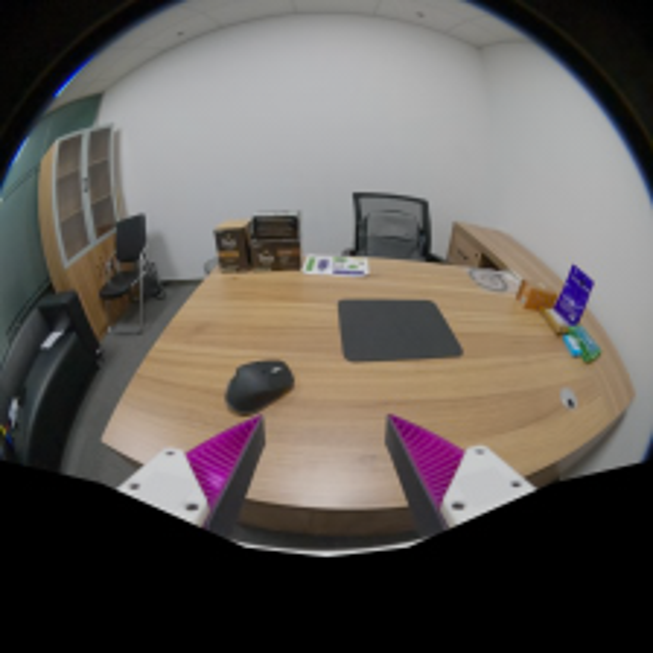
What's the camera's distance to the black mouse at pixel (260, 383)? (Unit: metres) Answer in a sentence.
The black mouse at pixel (260, 383) is at a depth of 0.371 m.
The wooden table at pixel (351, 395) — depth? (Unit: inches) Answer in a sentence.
In this image, the depth of the wooden table at pixel (351, 395) is roughly 16.0 in.
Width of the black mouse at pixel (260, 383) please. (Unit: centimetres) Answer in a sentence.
In reality, the black mouse at pixel (260, 383) is 6.8 cm wide.
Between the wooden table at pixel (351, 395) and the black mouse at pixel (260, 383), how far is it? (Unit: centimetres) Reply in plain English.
Straight-line distance, the black mouse at pixel (260, 383) to the wooden table at pixel (351, 395): 14.6 cm.
